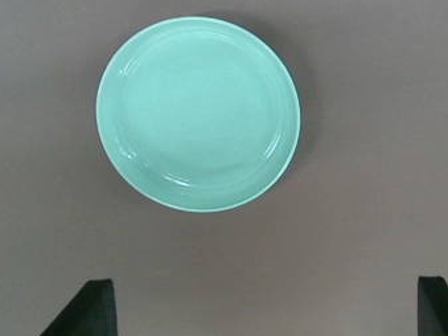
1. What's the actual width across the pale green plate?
7.8 inches
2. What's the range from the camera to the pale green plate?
20.4 inches
